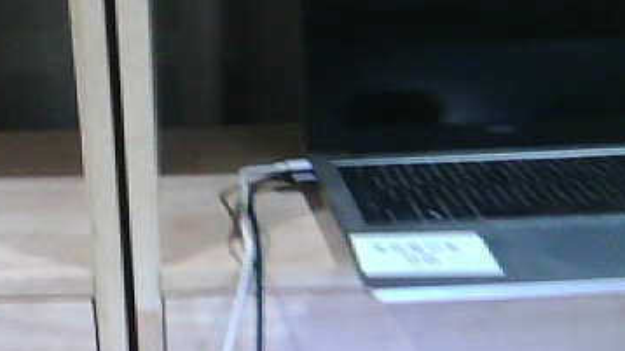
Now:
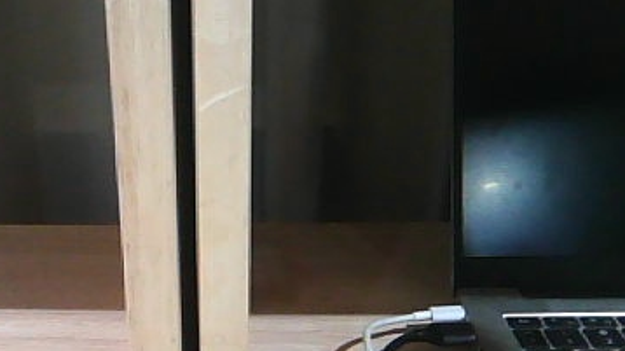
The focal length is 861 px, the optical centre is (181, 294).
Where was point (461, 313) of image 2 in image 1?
[307, 164]
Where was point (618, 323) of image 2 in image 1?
[408, 165]
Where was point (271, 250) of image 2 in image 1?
[184, 142]
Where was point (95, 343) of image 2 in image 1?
[57, 193]
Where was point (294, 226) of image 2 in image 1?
[202, 128]
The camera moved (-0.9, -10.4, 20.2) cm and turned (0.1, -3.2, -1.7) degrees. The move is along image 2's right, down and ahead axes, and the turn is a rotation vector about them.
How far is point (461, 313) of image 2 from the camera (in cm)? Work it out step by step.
Match in image 1: (307, 164)
Lens distortion: small
With the camera's turn undone = (307, 164) rotated by (-0.1, 3.2, 1.7) degrees = (360, 169)
Disparity in y = 169 − 313 = -144 px
Pixels from centre = 169 − 294 = -125 px
Depth = (focal length × move down − pixels from centre × move ahead) ÷ disparity = (861 × (-10.4) − (-125) × 20.2) ÷ (-144) = (-8954.4 − (-2525)) ÷ (-144) = -6429.4 ÷ (-144) = 44.6 cm
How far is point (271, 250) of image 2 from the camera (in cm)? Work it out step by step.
Match in image 1: (184, 142)
Lens distortion: small
With the camera's turn undone = (184, 142) rotated by (-0.1, 3.2, 1.7) degrees = (237, 144)
Disparity in y = 144 − 250 = -106 px
Pixels from centre = 144 − 294 = -150 px
Depth = (focal length × move down − pixels from centre × move ahead) ÷ disparity = (861 × (-10.4) − (-150) × 20.2) ÷ (-106) = (-8954.4 − (-3030)) ÷ (-106) = -5924.4 ÷ (-106) = 55.9 cm
